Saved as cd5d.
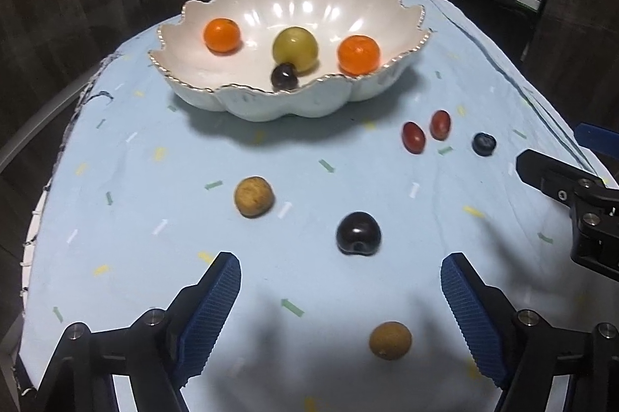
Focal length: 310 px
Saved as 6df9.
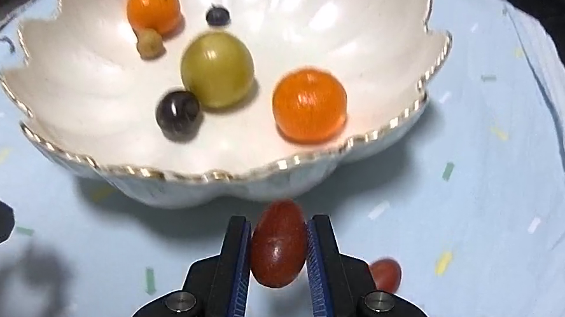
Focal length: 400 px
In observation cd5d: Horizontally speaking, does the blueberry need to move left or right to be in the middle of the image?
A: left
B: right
A
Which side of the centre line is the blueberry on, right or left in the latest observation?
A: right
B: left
B
